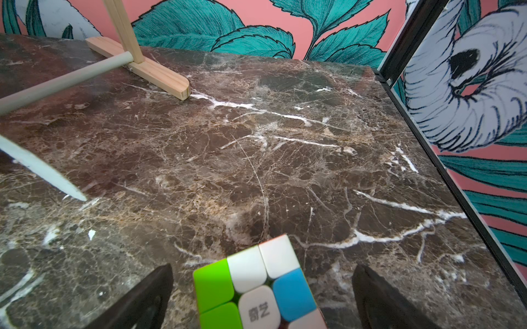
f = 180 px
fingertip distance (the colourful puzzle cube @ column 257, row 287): 0.6 centimetres.
